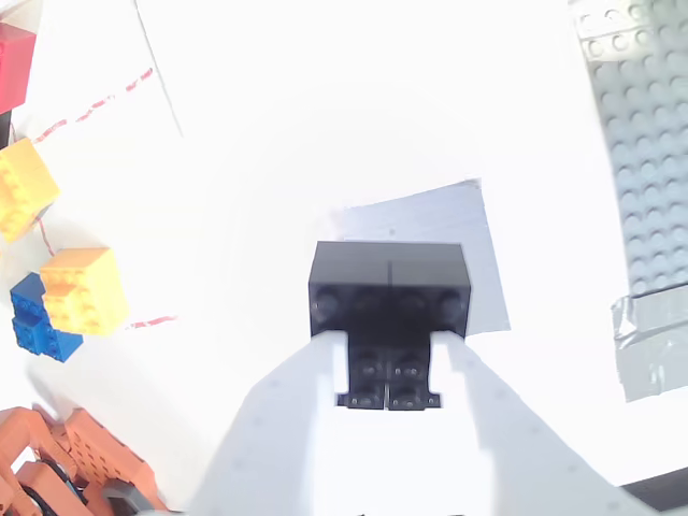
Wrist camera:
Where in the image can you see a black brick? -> (389,284)
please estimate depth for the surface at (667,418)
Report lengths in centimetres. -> Approximately 20.8 cm.
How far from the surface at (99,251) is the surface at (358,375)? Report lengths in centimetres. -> ~15.3 cm
